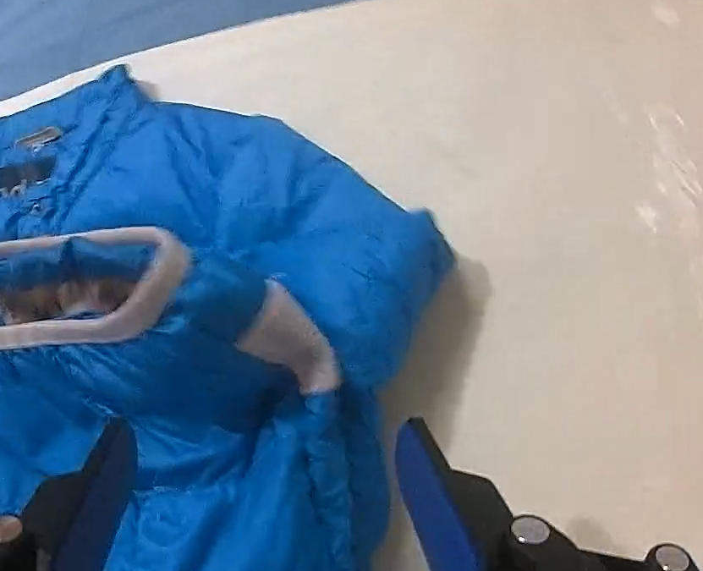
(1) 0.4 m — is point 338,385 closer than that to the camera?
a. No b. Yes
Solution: b
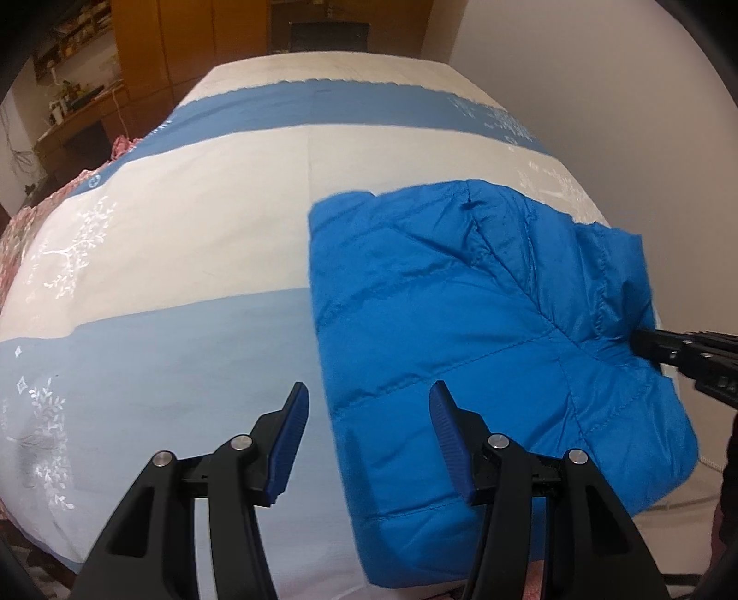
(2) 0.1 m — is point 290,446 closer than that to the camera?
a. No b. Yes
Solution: b
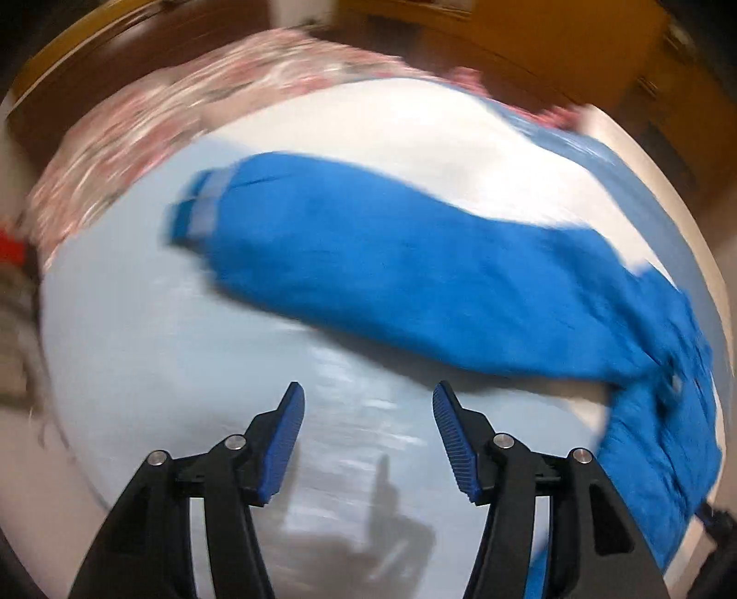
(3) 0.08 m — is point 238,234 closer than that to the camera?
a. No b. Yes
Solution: a
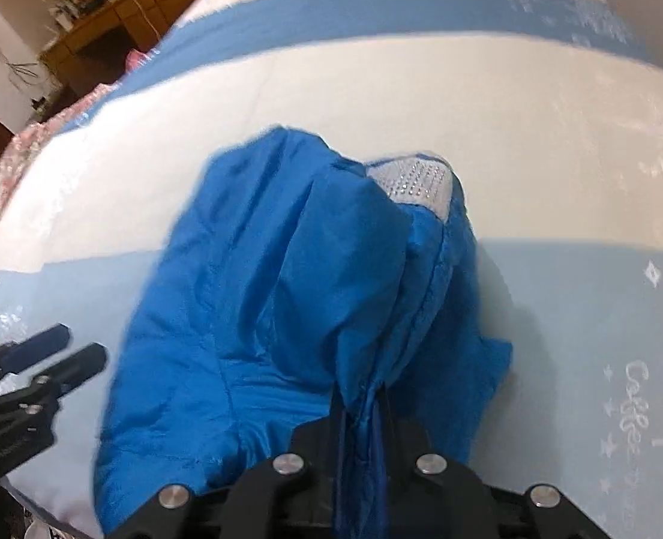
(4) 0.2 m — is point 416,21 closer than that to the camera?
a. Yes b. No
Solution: b
